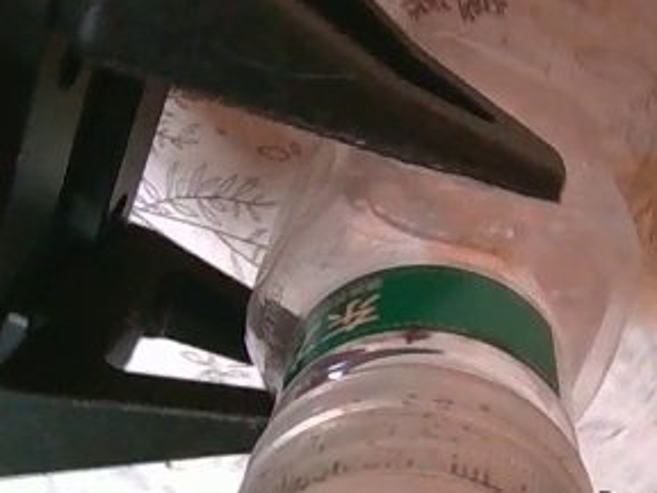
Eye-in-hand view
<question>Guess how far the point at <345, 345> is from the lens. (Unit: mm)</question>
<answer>103</answer>
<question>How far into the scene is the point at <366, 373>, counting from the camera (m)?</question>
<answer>0.096</answer>
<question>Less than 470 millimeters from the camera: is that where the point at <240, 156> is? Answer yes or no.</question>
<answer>yes</answer>
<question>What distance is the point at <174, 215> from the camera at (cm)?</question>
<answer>25.4</answer>
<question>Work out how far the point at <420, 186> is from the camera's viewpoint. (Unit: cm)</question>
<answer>13.8</answer>
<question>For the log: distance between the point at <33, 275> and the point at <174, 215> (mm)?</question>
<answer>103</answer>
